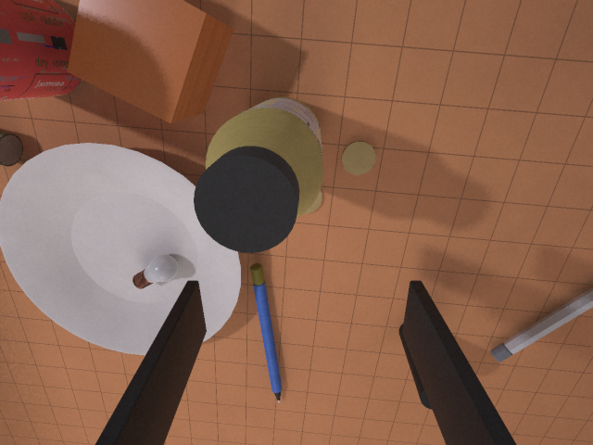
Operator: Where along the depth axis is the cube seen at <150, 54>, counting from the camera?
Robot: 14 centimeters
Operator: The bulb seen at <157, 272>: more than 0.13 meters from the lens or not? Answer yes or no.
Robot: Yes
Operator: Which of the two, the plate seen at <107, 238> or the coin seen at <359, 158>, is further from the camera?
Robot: The plate
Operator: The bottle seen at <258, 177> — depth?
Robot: 9 centimeters
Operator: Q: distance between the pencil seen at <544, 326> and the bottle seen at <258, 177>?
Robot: 26 centimeters
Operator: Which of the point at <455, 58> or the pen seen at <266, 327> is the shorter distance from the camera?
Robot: The point at <455, 58>
